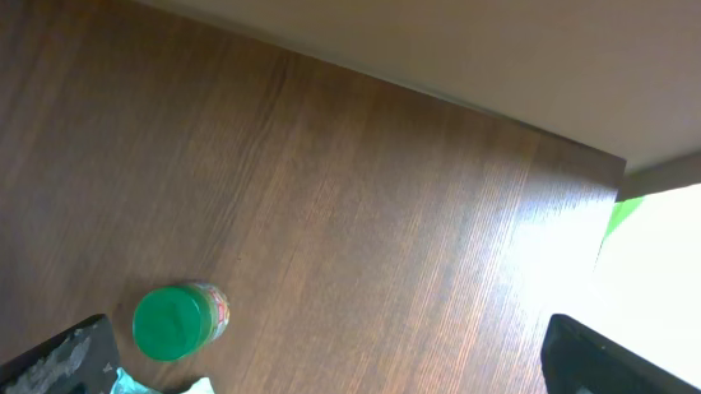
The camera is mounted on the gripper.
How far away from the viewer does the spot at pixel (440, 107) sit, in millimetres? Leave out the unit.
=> 475
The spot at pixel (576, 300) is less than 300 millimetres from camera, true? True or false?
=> False
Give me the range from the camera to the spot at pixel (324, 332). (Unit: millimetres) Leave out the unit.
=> 447
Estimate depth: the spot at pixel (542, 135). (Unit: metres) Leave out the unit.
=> 0.469
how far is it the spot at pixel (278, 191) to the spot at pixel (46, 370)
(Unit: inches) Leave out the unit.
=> 15.8
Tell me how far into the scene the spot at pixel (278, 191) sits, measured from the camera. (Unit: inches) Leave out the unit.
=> 18.4
